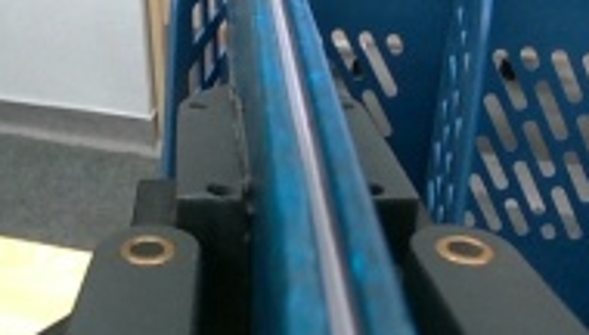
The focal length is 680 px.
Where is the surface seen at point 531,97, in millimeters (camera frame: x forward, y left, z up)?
(273, -91, 28)

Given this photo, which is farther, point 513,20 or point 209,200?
point 513,20

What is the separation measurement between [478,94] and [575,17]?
0.321 ft

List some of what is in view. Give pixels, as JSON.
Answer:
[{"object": "thin blue book", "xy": [271, 7]}]

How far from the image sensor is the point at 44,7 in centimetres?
151.3

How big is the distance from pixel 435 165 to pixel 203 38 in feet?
0.345

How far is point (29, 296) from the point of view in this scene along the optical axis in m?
0.440

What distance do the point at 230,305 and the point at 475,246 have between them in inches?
1.20

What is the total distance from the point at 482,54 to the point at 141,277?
132 mm

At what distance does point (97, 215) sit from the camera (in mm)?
1437

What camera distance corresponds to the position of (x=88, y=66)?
5.215 feet

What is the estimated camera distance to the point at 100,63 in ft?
5.174

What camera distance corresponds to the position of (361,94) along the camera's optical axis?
28.4 cm

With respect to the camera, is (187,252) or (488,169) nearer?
(187,252)

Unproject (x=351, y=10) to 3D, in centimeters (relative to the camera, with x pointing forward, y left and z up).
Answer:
(26.4, -2.2, 6.1)

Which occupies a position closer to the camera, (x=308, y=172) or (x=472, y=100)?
(x=308, y=172)

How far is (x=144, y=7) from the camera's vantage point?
1.478m

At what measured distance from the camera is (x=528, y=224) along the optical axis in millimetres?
306
